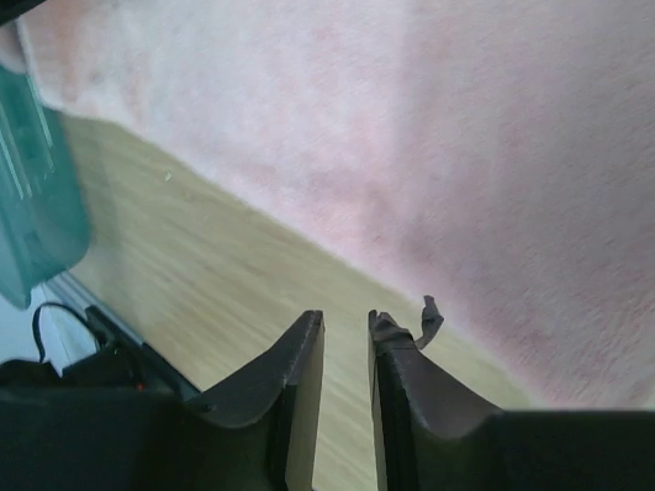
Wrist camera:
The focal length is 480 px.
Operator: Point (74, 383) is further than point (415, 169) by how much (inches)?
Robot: I'd say 12.3 inches.
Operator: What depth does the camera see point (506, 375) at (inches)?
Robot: 7.5 inches, roughly.
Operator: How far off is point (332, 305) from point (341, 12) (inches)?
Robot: I'd say 5.5 inches.
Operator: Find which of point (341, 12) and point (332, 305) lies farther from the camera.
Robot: My answer is point (332, 305).
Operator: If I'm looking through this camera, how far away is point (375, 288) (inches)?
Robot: About 9.0 inches from the camera.
